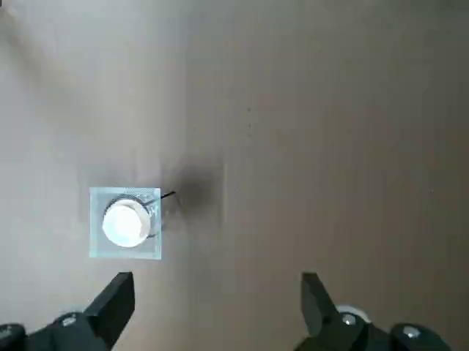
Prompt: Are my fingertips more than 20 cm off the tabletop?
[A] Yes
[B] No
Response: A

